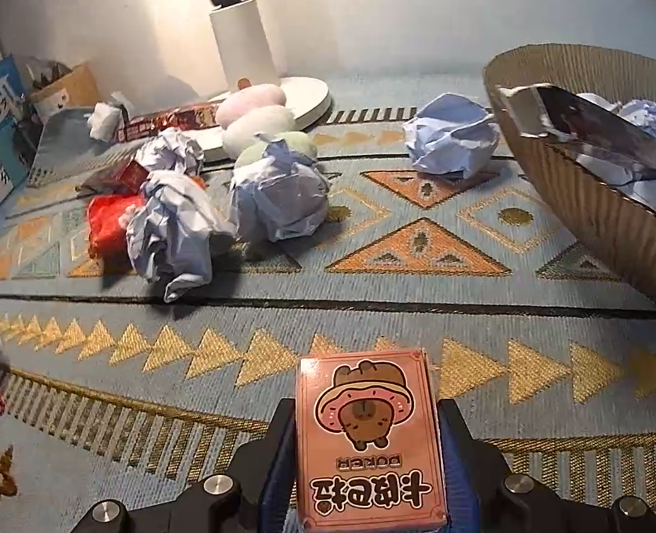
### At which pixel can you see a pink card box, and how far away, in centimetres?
x=370, y=444, 9.6 cm

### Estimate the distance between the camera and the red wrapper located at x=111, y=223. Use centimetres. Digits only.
21.4

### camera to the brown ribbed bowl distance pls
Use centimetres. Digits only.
8.3

